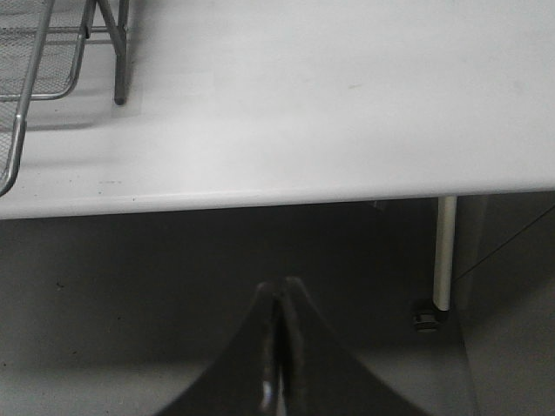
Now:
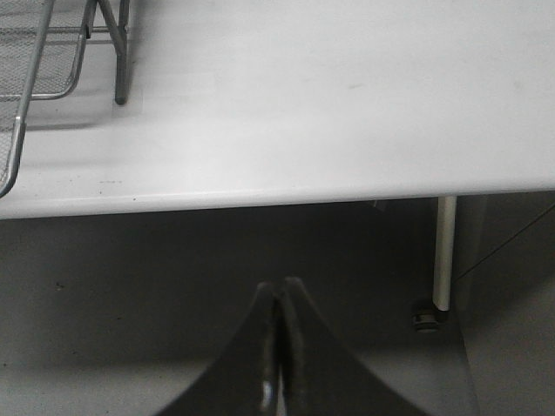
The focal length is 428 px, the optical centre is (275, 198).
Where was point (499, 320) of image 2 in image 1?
[499, 320]
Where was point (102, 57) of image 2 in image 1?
[102, 56]
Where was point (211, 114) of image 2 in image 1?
[211, 114]
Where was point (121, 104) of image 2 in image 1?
[121, 104]
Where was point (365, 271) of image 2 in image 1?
[365, 271]
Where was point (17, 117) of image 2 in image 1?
[18, 116]
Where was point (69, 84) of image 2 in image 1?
[68, 85]
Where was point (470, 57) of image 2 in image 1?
[470, 56]
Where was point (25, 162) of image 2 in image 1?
[25, 162]
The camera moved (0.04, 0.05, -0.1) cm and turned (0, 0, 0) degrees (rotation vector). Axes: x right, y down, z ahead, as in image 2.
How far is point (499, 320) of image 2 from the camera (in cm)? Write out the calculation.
Match in image 1: (499, 320)
Lens distortion: small
Corrected for the turn = (499, 320) rotated by (0, 0, 0) degrees = (499, 320)
Shift in x = 499 − 499 = 0 px, too small to triangulate
Depth ≈ 76.3 cm
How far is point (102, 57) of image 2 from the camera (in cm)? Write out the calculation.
Match in image 1: (102, 56)
Lens distortion: small
Corrected for the turn = (102, 56) rotated by (0, 0, 0) degrees = (102, 56)
Shift in y = 56 − 57 = -1 px, too small to triangulate
Depth ≈ 47.6 cm
